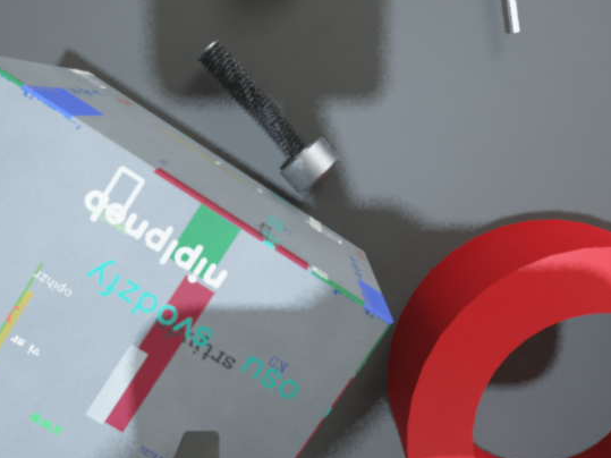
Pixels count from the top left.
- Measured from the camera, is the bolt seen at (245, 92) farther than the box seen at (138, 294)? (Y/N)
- Y
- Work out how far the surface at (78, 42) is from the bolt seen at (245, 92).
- 2.4in
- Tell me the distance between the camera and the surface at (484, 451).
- 9.8in
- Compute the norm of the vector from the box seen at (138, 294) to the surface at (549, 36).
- 6.4in
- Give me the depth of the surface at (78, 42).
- 8.8in
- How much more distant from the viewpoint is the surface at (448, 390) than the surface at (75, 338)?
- 1.5in
